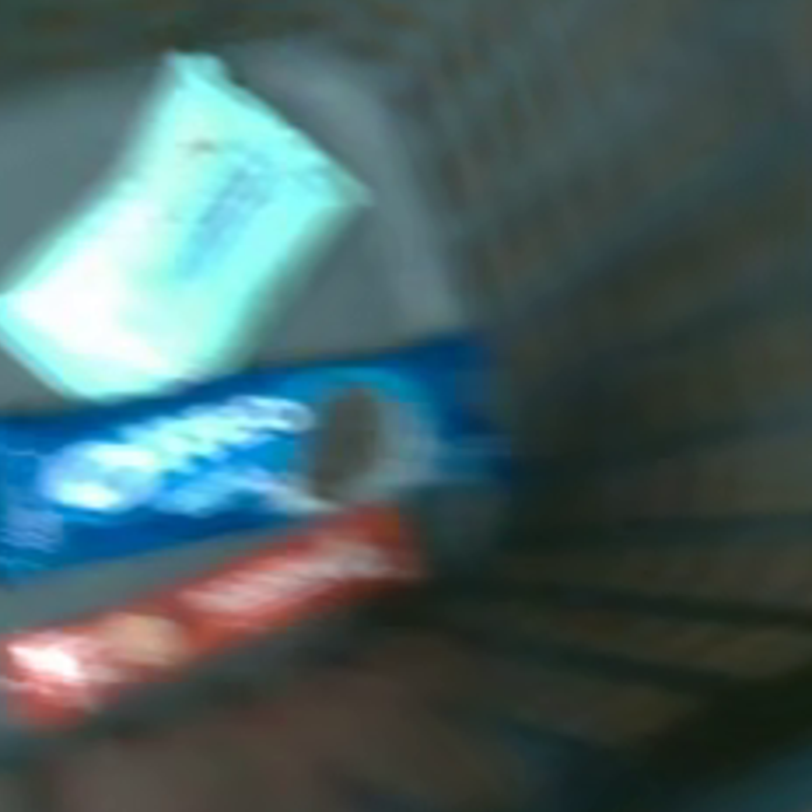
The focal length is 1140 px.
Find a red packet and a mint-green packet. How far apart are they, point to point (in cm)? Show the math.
Red packet: pixel (64, 666), depth ≈ 40.8 cm
Mint-green packet: pixel (127, 313), depth ≈ 41.2 cm
Difference in the image plane ≈ 12.9 cm
Depth difference = 41.2 - 40.8 = 0.4 cm
Total distance = √(difference in the image plane² + depth difference²) = √(12.9² + 0.4²) = 12.9 cm
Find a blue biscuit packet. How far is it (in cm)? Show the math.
Pixel: (267, 446)
Edges: (218, 380), (244, 528)
Span in the image = √((244 - 218)² + (528 - 380)²) = 150 px
Physical span ≈ 5.5 cm
Depth = focal length × physical span / span in the image = 1140 × 5.5 / 150 = 41.8 cm
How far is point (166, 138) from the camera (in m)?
0.419
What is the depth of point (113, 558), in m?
0.409
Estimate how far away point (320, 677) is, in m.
0.421
